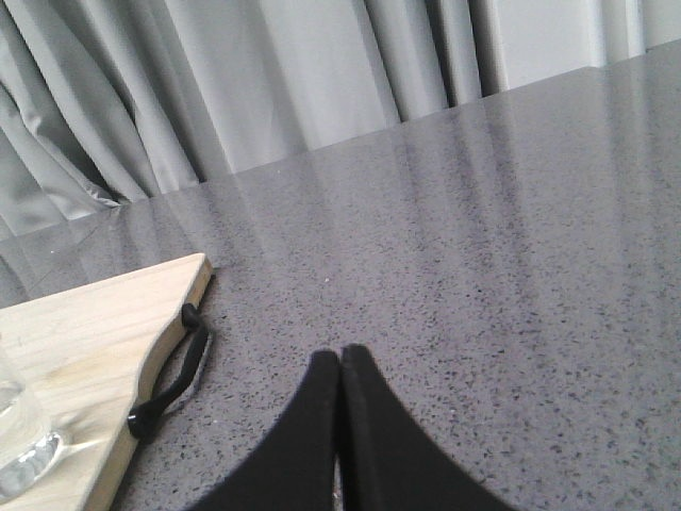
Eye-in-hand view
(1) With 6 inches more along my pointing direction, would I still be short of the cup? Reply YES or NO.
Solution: NO.
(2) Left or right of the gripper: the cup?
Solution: left
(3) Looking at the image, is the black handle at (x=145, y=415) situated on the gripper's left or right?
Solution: left
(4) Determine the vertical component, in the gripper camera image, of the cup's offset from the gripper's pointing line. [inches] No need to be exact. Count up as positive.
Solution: -4
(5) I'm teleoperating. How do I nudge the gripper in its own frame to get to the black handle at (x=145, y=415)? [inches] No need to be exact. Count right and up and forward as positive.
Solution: -4, -4, 5
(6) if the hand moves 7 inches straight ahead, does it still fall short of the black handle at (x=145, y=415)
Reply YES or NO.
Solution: NO.
